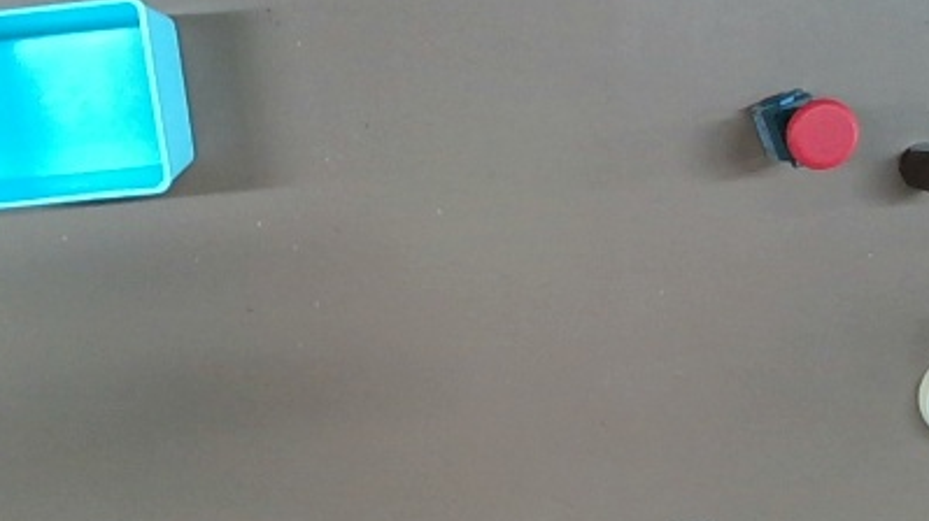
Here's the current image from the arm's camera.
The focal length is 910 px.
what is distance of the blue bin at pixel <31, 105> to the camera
22.1 in.
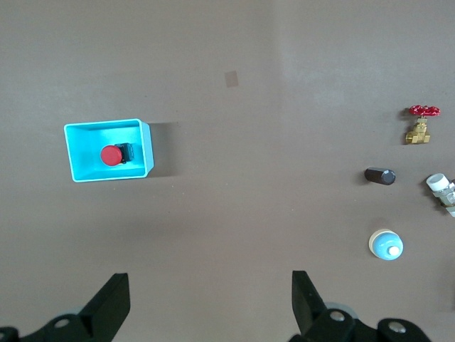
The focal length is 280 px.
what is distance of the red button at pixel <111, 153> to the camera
19.6 in.
